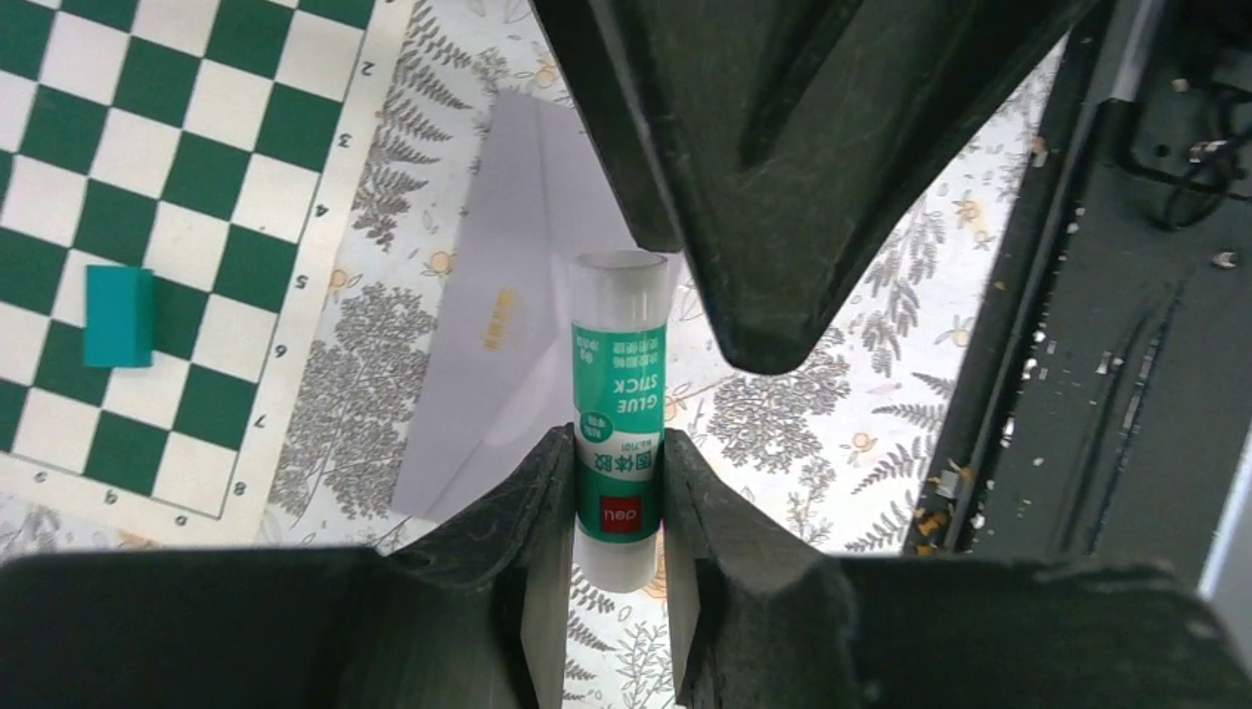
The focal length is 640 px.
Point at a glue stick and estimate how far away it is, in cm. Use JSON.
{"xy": [619, 299], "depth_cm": 11.7}
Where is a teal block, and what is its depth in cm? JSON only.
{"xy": [118, 284], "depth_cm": 30.6}
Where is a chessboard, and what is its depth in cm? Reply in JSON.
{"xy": [189, 107], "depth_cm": 31.4}
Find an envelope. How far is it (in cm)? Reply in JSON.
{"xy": [545, 214], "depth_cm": 31.7}
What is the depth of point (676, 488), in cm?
10.9
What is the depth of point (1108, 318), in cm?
32.0
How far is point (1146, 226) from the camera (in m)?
0.318
